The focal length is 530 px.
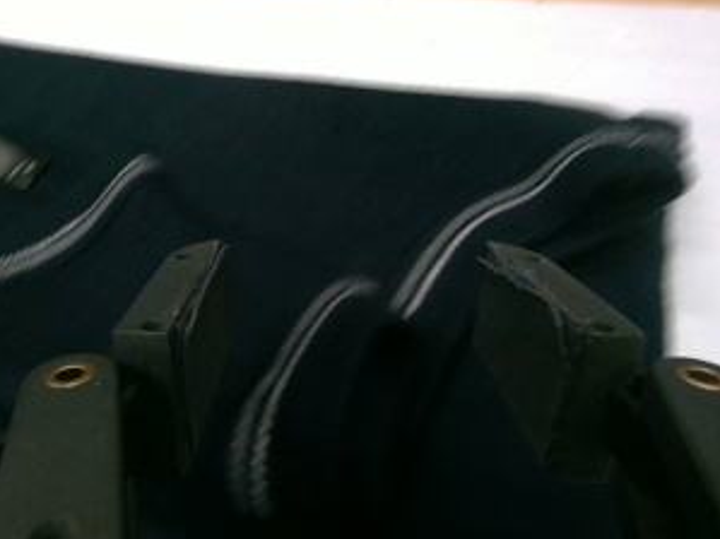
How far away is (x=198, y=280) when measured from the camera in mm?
85

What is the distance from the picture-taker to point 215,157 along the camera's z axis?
0.201 meters

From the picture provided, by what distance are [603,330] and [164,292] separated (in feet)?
0.215

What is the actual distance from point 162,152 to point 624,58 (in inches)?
8.10

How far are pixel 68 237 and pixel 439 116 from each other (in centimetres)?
14.4

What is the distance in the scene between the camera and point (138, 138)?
21.2 centimetres

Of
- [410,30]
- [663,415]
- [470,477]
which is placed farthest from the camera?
[410,30]

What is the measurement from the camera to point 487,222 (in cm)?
17.1

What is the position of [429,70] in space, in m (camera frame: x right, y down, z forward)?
(0.032, -0.092, 0.246)

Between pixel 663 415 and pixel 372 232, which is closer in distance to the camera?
pixel 663 415

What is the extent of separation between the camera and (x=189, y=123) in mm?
216

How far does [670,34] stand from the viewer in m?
0.254

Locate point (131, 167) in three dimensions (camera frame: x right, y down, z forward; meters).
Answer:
(-0.091, -0.041, 0.200)

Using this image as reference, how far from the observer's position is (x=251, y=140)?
20.5 cm

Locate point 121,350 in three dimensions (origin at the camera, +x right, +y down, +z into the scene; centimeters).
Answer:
(-3.4, 1.1, 7.1)

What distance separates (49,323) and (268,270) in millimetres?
72

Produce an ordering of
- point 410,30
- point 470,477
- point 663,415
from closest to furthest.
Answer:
point 663,415 → point 470,477 → point 410,30

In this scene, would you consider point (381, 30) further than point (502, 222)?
Yes

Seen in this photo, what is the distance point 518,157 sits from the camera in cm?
18.7

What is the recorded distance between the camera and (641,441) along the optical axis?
2.81 inches

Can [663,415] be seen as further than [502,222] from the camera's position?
No

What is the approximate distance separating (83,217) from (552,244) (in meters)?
0.163

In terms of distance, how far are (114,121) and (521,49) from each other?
0.190m
